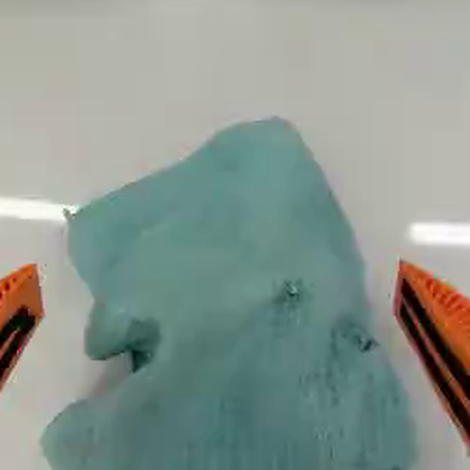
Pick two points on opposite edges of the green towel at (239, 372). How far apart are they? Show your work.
True size ~ 17.6 cm
Opposite edges: (44, 432), (368, 333)
Size in pixels = sqrt((368 - 44)**2 + (432 - 333)**2) = 339 px
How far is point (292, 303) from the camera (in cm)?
22.7
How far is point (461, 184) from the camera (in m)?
0.311
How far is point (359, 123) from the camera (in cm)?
34.5
